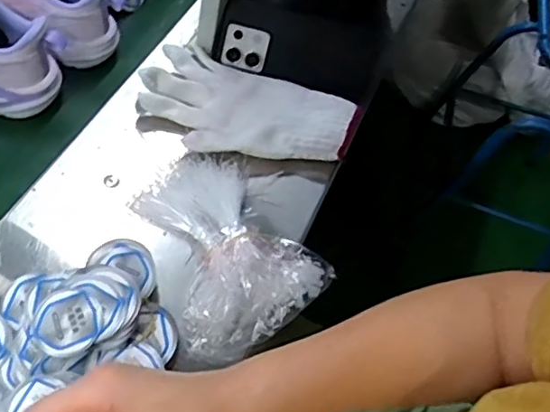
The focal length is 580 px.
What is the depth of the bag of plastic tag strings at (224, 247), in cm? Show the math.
Endpoints: (140, 191), (273, 337)
True size ≈ 16.9 cm
Size in pixels = √((273 − 140)² + (337 − 191)²) = 197 px
Depth = focal length × true size ÷ size in pixels = 580 × 16.9 ÷ 197 = 49.8 cm
